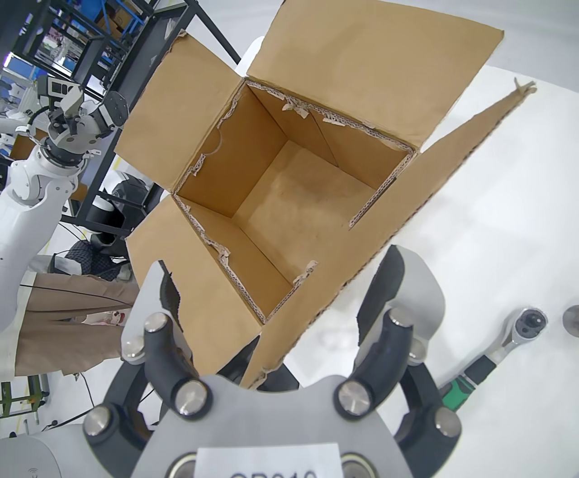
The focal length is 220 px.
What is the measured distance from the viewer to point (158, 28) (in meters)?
0.703

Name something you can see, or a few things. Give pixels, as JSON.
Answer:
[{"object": "ratchet", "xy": [527, 323]}]

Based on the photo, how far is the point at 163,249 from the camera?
1.081 feet

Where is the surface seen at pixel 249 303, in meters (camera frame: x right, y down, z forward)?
(-0.040, 0.077, 0.256)

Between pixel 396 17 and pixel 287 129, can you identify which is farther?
pixel 287 129

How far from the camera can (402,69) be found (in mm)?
210

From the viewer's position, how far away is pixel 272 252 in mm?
434

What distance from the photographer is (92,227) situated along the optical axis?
0.661 m

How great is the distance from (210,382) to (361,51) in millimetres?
330

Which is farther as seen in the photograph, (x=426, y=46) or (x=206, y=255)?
(x=206, y=255)

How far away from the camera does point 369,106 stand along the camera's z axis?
0.228 meters

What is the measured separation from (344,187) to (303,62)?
19.8cm

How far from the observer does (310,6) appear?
28.6cm

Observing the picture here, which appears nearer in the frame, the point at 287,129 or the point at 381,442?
the point at 381,442

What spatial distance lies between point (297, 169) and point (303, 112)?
0.451ft

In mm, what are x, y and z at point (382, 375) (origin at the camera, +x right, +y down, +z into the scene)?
(29, 40, 63)

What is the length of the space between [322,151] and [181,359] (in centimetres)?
38.4

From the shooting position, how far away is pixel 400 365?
6.4 centimetres
